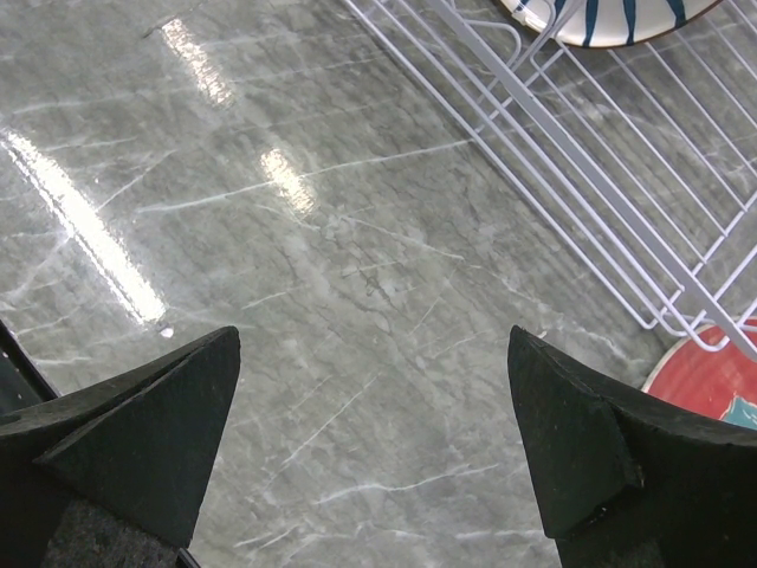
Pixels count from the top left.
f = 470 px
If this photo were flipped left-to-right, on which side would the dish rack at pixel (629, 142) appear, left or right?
left
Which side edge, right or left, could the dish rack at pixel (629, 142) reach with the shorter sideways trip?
right
